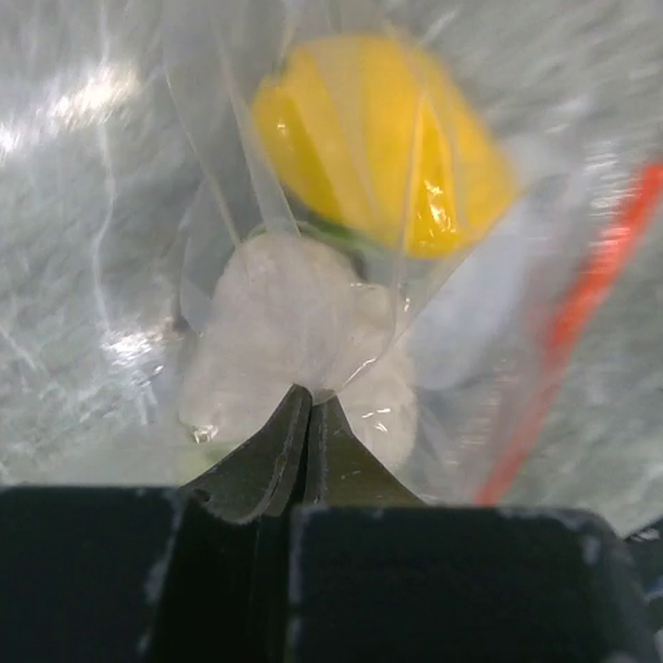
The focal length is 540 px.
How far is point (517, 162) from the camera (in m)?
0.255
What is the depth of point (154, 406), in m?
0.258
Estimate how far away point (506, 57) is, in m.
0.234
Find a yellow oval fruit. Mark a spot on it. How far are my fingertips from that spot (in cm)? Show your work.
Where the fingertips would meet: at (316, 399), depth: about 14.9 cm
Yellow oval fruit: at (372, 137), depth: about 20.8 cm
Ahead = object depth - fingertip depth = 20.8 - 14.9 = 5.9 cm
Right of the fingertips: about 1.9 cm
Down from the fingertips: about -9.4 cm
Straight-line distance = sqrt(ahead^2 + right^2 + down^2) = sqrt(5.9^2 + 1.9^2 + (-9.4)^2) = 11.3 cm
